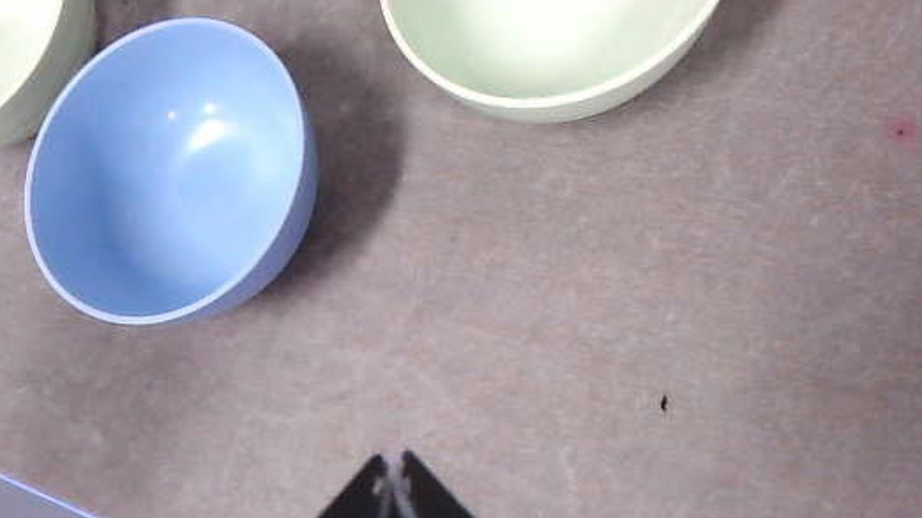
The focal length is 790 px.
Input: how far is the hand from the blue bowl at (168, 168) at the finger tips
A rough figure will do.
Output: 30 centimeters
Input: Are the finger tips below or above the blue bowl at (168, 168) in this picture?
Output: below
